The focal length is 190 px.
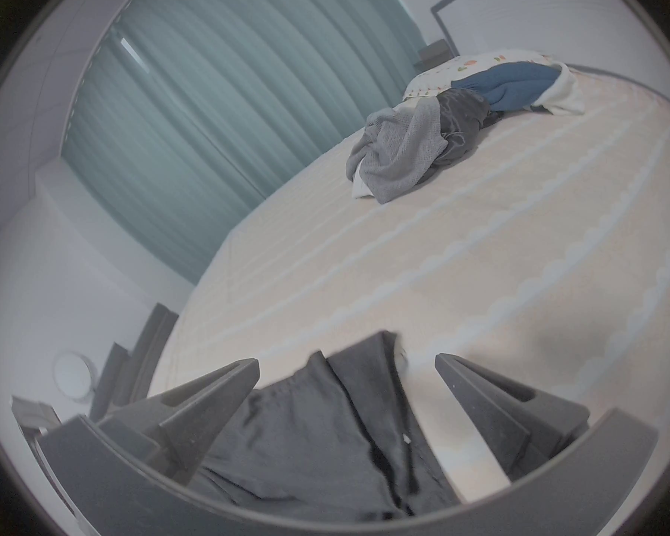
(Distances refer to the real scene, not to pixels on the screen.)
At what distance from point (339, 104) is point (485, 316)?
59.46 inches

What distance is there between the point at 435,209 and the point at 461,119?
0.564 ft

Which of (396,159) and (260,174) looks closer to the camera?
(396,159)

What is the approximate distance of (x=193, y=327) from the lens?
1.915ft

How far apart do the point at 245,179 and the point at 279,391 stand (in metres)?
1.611

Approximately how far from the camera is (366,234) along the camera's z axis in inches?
11.02

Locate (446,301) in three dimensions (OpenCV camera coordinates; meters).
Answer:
(0.096, 0.030, 0.152)

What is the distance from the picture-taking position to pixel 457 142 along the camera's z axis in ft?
0.750

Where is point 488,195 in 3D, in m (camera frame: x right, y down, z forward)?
(0.181, -0.085, 0.179)

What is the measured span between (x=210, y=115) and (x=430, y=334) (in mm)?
1812

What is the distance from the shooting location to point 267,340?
0.272 metres

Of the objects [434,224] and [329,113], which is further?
[329,113]

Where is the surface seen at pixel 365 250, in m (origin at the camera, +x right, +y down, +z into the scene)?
(0.041, -0.023, 0.258)

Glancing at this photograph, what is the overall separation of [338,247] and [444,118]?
0.896ft

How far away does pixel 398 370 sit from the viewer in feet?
0.470

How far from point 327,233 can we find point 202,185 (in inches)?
65.95

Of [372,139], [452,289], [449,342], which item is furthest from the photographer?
[372,139]

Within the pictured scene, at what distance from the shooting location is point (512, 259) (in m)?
0.130

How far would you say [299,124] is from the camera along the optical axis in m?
1.163

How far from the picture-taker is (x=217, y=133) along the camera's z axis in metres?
1.149

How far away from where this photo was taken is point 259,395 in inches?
8.20

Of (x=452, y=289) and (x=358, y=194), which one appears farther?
(x=358, y=194)

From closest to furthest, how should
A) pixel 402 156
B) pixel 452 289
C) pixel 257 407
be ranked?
1. pixel 452 289
2. pixel 257 407
3. pixel 402 156
